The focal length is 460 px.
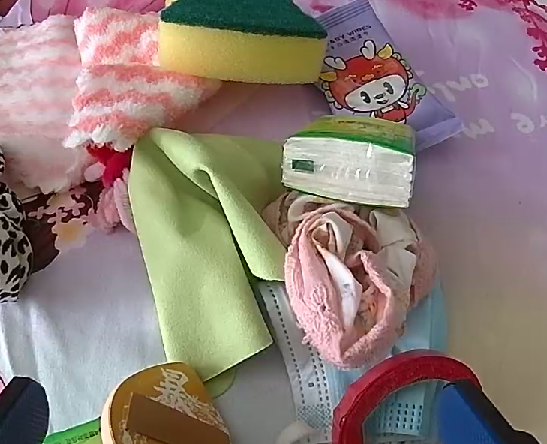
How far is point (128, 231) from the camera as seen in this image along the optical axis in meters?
0.20

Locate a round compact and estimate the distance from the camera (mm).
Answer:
(167, 436), 131 mm

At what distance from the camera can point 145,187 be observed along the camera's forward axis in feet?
0.57

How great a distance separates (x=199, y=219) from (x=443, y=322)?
0.337 feet

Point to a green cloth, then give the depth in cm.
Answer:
(205, 238), 16.2 cm

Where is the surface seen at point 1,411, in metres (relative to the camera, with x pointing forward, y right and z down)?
(0.079, -0.057, 0.040)

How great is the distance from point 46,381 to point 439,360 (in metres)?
0.15

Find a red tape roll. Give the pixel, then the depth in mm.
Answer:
[396,429], 145 mm

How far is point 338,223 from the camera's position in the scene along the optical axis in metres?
0.14

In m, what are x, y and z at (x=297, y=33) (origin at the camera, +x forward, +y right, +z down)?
(0.194, 0.012, -0.084)

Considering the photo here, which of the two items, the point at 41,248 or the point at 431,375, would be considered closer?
the point at 431,375

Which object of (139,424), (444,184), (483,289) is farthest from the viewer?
(444,184)

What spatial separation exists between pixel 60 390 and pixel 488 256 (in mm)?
197

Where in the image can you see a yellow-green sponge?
(238, 39)

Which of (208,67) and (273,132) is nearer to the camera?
(208,67)

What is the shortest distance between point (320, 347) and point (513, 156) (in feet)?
0.60

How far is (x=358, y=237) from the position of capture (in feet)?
0.48

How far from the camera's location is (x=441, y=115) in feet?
0.70

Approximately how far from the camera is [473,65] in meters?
0.27

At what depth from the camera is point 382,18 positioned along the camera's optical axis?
289 mm

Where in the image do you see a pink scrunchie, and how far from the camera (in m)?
(355, 275), 0.132 m

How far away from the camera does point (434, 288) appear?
0.17 metres

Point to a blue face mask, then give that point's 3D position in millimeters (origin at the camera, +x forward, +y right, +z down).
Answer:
(310,373), at (165, 14, 56)
